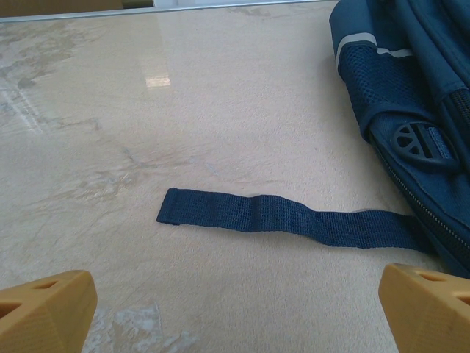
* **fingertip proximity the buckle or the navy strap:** The navy strap.
